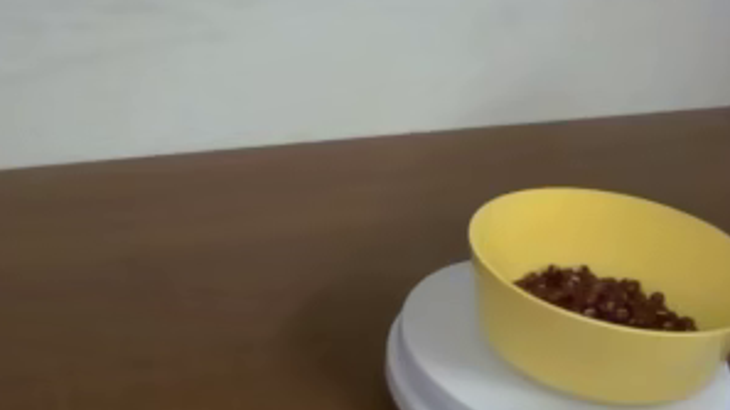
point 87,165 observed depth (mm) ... 593
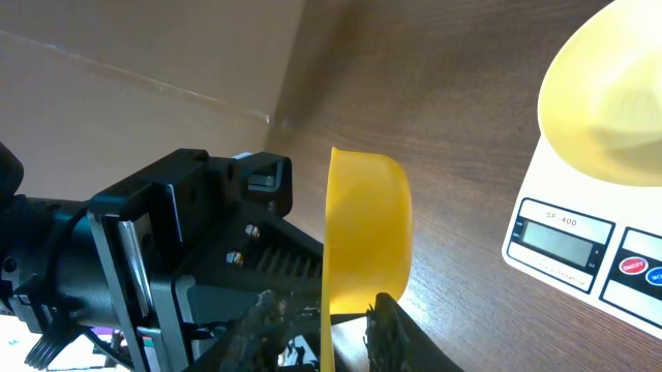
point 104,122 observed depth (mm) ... 770
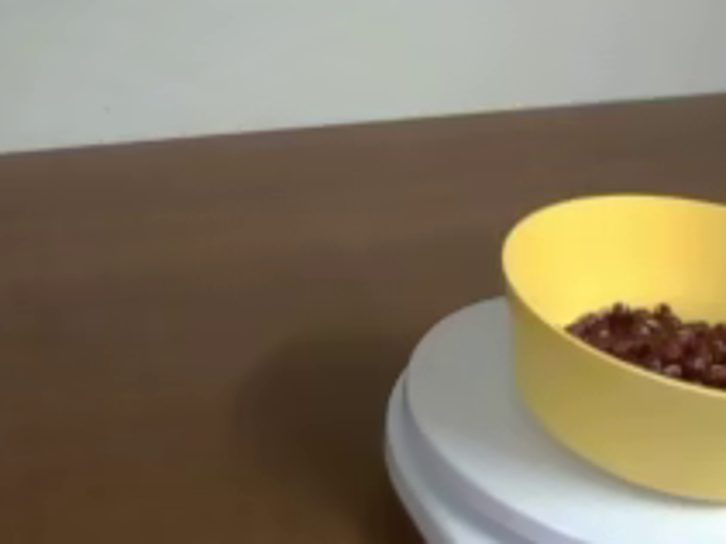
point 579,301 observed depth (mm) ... 404
